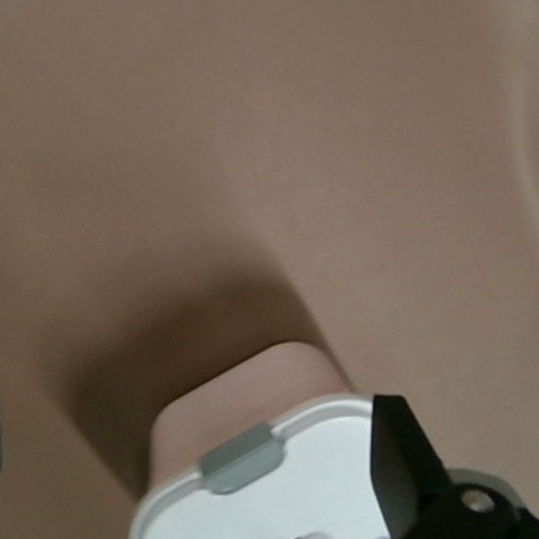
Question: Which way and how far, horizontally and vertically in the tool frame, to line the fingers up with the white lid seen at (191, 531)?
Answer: 18 mm to the left; 241 mm down.

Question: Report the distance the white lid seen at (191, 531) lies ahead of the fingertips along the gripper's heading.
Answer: 326 mm.

